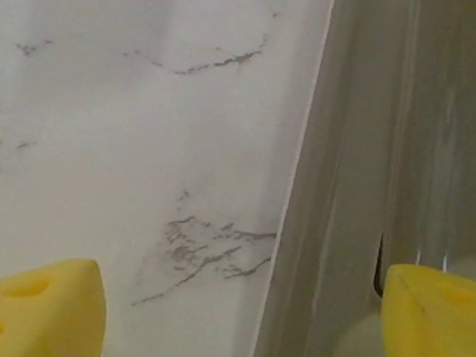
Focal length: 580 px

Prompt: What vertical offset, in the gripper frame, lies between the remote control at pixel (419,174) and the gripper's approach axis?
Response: 13 mm up

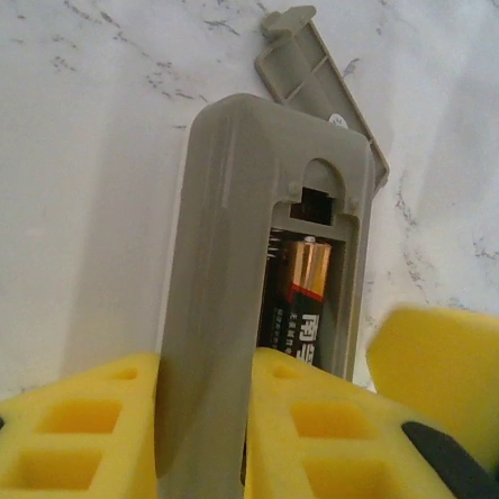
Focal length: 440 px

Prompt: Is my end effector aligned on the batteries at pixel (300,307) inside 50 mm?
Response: yes

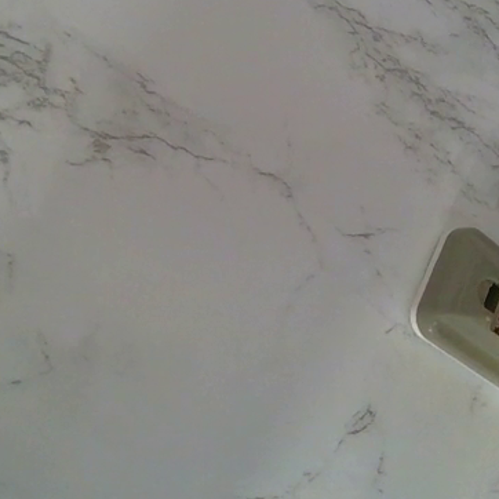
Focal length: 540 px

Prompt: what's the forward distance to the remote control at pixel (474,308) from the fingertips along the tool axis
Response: roughly 92 mm

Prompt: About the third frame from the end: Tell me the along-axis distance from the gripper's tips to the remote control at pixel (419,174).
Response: roughly 16 mm

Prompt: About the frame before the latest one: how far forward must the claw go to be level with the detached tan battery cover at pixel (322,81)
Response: roughly 60 mm

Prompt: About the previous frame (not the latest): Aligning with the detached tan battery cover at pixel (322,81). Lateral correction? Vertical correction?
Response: 33 mm to the right, then 50 mm up

